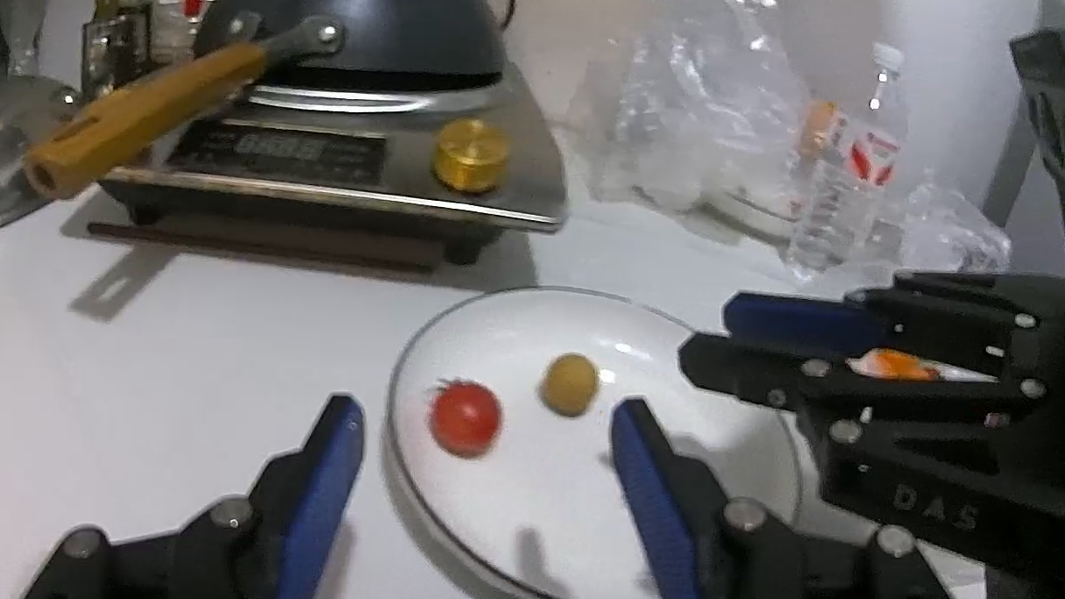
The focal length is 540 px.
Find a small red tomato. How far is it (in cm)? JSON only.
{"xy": [465, 419], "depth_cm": 19.6}
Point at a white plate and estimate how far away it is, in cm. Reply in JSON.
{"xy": [538, 518], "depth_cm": 18.7}
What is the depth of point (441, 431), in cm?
19.7
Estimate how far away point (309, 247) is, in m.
0.324
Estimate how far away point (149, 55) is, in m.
0.514
